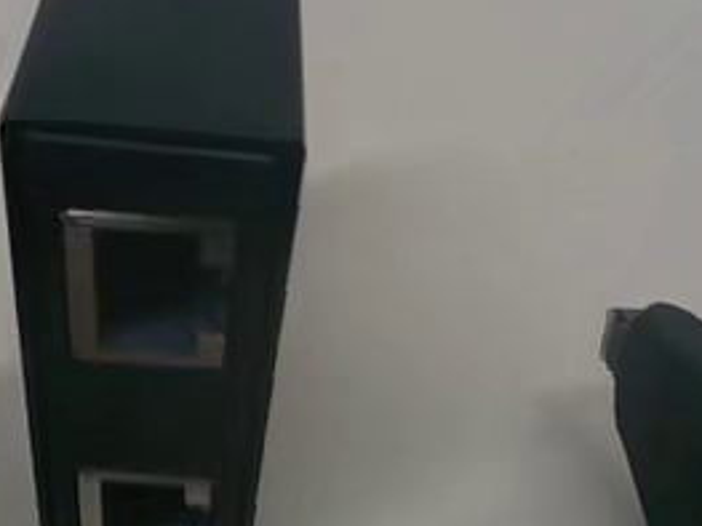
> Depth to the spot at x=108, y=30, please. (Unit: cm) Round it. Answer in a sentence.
The spot at x=108, y=30 is at a depth of 7 centimeters.
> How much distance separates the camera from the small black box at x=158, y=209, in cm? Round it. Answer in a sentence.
Seen from the camera, the small black box at x=158, y=209 lies at a depth of 7 centimeters.
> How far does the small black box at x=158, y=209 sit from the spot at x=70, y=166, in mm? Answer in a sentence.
The Euclidean distance from the spot at x=70, y=166 to the small black box at x=158, y=209 measures 6 millimeters.
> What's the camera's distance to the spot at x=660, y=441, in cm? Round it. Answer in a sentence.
The z-distance from the camera to the spot at x=660, y=441 is 9 centimeters.
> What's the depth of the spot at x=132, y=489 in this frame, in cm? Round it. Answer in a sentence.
Seen from the camera, the spot at x=132, y=489 lies at a depth of 8 centimeters.
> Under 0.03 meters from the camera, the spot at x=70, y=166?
No.
